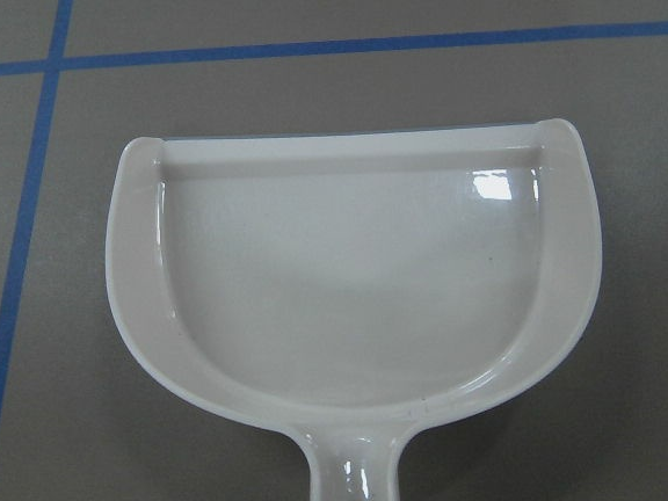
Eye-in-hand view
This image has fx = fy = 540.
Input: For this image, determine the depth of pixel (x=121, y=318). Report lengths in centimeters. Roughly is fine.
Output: 25 cm, roughly.
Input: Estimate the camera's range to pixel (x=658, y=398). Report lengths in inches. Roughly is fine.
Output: I'd say 10 in.
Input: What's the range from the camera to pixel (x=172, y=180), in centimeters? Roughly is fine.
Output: Roughly 30 cm.
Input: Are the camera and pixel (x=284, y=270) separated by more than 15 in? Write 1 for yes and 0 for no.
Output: 0
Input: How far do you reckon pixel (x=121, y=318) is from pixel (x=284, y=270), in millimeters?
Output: 80 mm or so.
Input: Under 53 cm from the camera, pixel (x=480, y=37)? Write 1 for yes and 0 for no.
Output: 1
